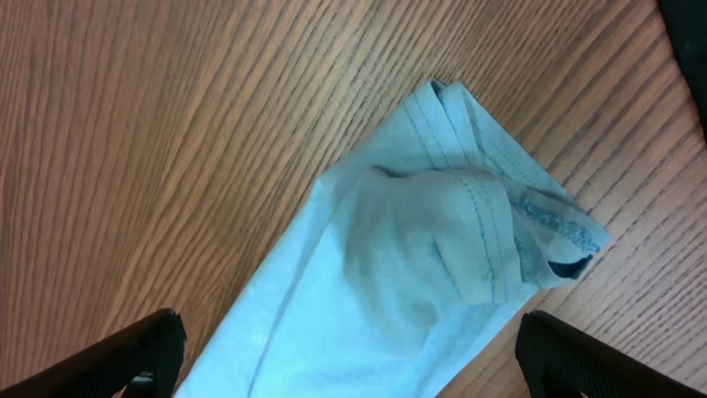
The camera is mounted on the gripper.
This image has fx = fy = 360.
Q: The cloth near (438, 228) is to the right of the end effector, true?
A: yes
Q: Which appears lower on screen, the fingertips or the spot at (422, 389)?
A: the spot at (422, 389)
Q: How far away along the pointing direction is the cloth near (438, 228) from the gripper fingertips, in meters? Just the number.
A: 0.067
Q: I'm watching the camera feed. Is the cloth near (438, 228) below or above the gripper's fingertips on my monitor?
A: above
